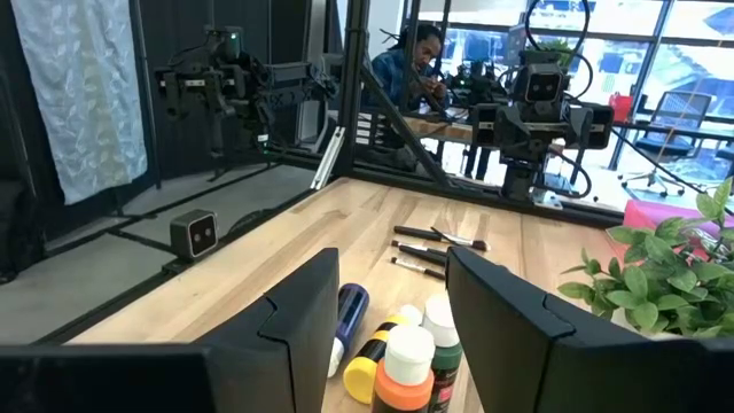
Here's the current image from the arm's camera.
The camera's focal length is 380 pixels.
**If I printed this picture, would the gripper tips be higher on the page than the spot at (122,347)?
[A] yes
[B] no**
[A] yes

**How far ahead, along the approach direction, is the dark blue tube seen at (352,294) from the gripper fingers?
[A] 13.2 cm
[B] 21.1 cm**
[B] 21.1 cm

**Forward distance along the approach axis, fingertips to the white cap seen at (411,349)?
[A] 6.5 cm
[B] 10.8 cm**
[A] 6.5 cm

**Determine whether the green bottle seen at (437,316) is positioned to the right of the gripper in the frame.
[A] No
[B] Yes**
[B] Yes

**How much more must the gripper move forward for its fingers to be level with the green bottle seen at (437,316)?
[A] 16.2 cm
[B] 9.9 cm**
[B] 9.9 cm

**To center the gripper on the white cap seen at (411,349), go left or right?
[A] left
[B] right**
[B] right

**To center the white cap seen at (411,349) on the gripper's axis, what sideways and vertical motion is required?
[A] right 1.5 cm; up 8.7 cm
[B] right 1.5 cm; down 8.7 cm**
[B] right 1.5 cm; down 8.7 cm

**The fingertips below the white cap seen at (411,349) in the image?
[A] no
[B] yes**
[A] no

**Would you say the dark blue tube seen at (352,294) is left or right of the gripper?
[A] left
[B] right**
[A] left

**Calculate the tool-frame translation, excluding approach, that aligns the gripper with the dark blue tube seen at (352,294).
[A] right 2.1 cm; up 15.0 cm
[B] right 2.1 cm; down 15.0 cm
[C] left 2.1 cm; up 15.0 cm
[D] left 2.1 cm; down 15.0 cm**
[D] left 2.1 cm; down 15.0 cm

